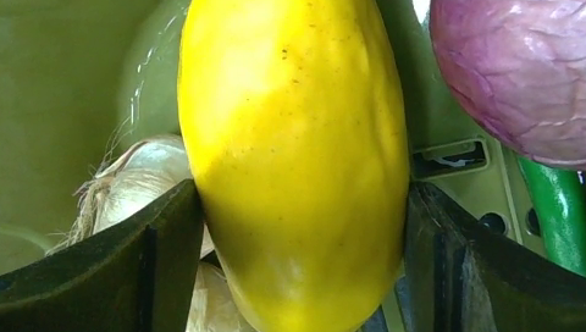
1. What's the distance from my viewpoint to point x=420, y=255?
Roughly 4 in.
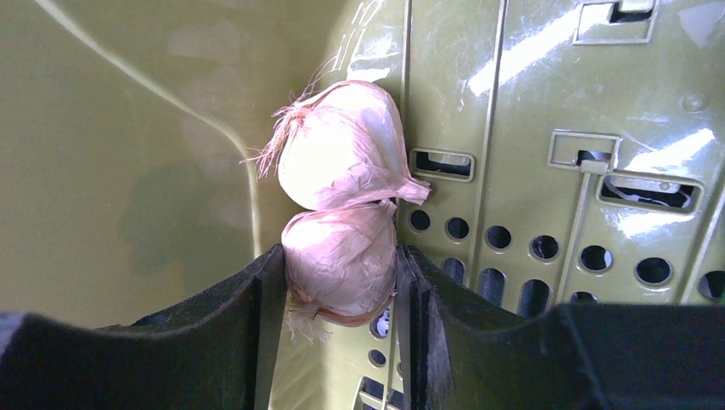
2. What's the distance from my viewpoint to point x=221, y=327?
Roughly 3 in.
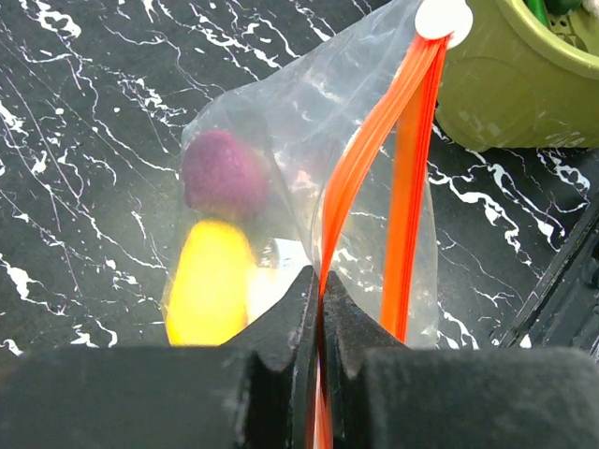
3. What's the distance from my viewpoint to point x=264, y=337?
Roughly 3 in.
